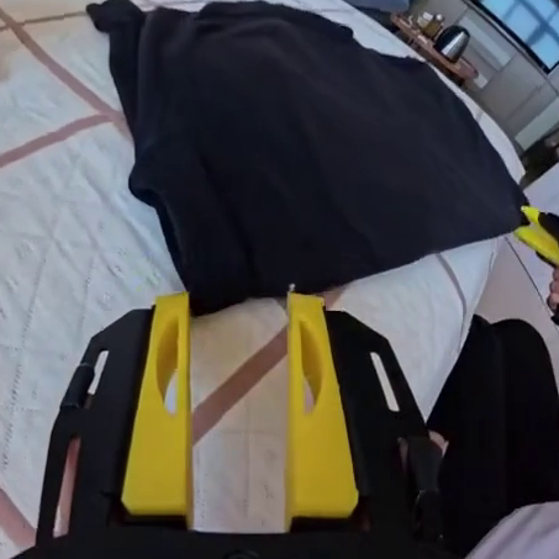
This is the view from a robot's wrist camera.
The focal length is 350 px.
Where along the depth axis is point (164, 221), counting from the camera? roughly 18.5 centimetres
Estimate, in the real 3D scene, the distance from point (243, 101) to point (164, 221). roughly 14.8 centimetres
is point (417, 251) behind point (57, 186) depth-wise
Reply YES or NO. YES
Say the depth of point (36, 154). roughly 17.8 centimetres
